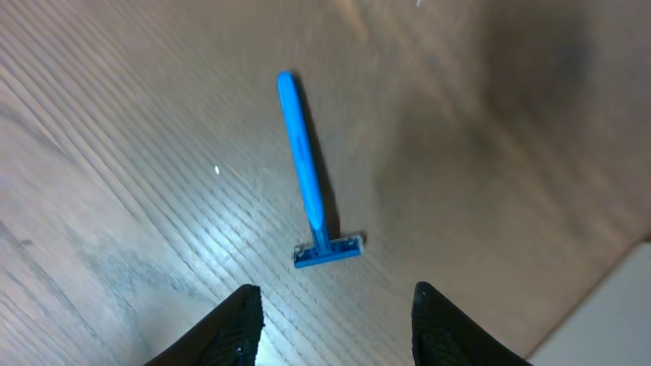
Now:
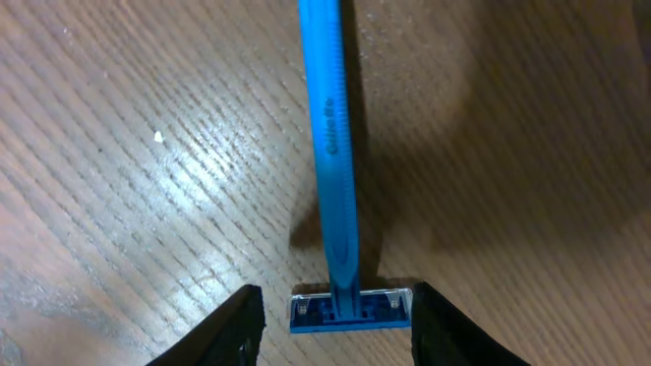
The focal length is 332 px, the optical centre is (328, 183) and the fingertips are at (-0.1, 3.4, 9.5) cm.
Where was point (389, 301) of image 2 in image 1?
[348, 242]
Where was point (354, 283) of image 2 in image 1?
[323, 226]
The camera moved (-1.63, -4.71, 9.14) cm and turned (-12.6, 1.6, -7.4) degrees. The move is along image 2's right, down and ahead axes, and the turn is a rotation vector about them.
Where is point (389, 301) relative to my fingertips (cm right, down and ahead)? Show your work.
In image 1: (348, 242)
Lens distortion: small
Corrected for the turn = (348, 242) rotated by (12.6, -1.6, 7.4) degrees = (336, 170)
Disparity in y = 170 - 301 = -131 px
Pixels from centre = 170 - 183 = -13 px
Depth = (focal length * move down - pixels from centre * move ahead) / disparity = (332 * (-4.71) - (-13) * 9.14) / (-131) = (-1563.72 - (-118.82)) / (-131) = -1444.9 / (-131) = 11.0 cm
Right of the camera = (x - centre x) * depth / focal length = (389 - 328) * 11.0 / 332 = 2.0 cm
Down from the camera = (y - centre y) * depth / focal length = (301 - 183) * 11.0 / 332 = 3.9 cm
Offset = (right, down, depth) - fingertips = (2.0, 3.9, 11.0) - (-0.1, 3.4, 9.5) = (2.1, 0.5, 1.5) cm
Between the fingers? maybe
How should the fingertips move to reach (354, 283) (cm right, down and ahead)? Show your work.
In image 1: (323, 226)
Lens distortion: small
Corrected for the turn = (323, 226) rotated by (12.6, -1.6, 7.4) degrees = (313, 151)
Disparity in y = 151 - 283 = -132 px
Pixels from centre = 151 - 183 = -32 px
Depth = (focal length * move down - pixels from centre * move ahead) / disparity = (332 * (-4.71) - (-32) * 9.14) / (-132) = (-1563.72 - (-292.48)) / (-132) = -1271.24 / (-132) = 9.6 cm
Right of the camera = (x - centre x) * depth / focal length = (354 - 328) * 9.6 / 332 = 0.8 cm
Down from the camera = (y - centre y) * depth / focal length = (283 - 183) * 9.6 / 332 = 2.9 cm
Offset = (right, down, depth) - fingertips = (0.8, 2.9, 9.6) - (-0.1, 3.4, 9.5) = (0.9, -0.5, 0.1) cm
Between the fingers? yes
